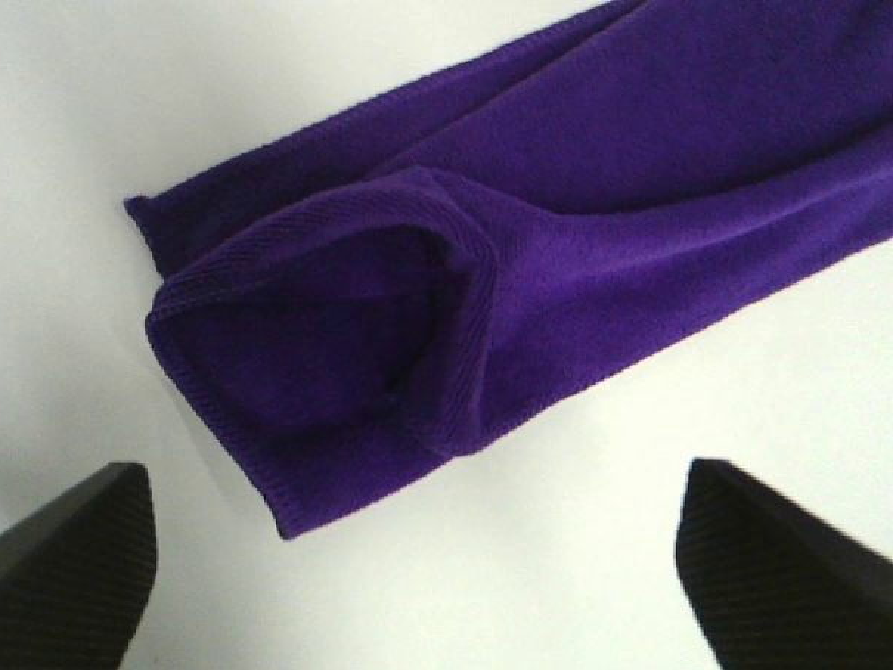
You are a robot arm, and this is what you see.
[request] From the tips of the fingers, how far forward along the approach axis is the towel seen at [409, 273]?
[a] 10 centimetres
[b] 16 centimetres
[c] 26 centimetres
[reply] [a] 10 centimetres
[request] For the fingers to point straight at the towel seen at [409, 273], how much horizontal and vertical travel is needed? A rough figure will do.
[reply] left: 0 centimetres, up: 1 centimetre
